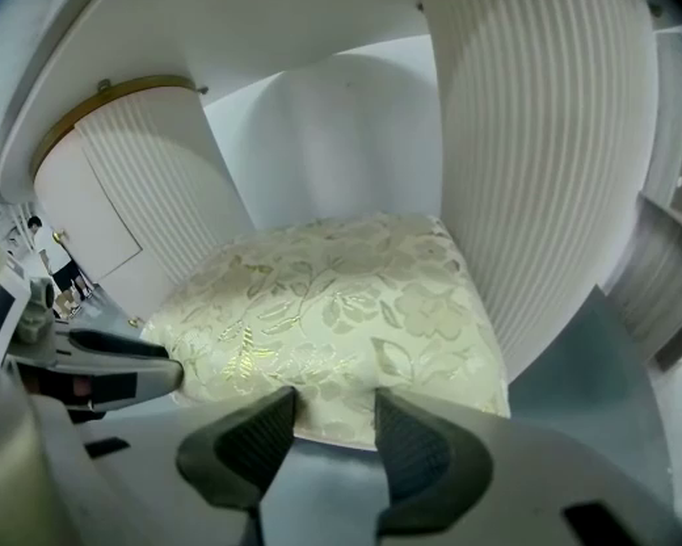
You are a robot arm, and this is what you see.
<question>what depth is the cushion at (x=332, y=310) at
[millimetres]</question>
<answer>128</answer>
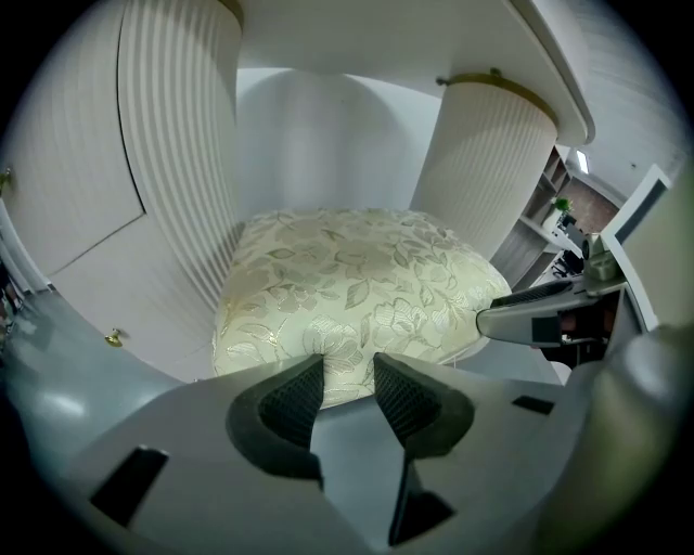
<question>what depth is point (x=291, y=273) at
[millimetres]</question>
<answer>125</answer>
